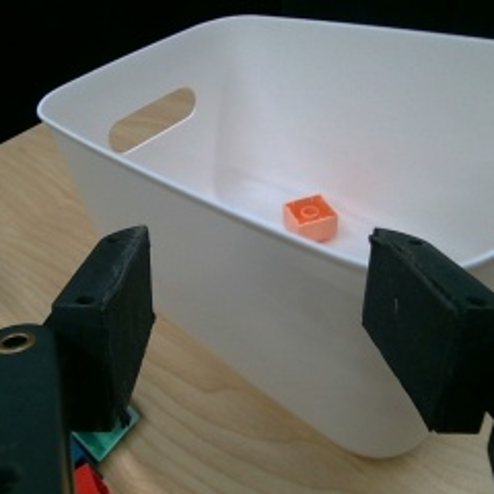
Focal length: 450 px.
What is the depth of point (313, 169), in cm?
36.4
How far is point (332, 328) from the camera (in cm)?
15.9
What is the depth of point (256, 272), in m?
0.170
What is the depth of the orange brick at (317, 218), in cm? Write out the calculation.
Real size ~ 3.8 cm
Edges: (285, 218), (336, 218)
Apparent size = 336 - 285 = 51 px
Distance = focal length * real size / apparent size = 450 * 3.8 / 51 = 33.5 cm
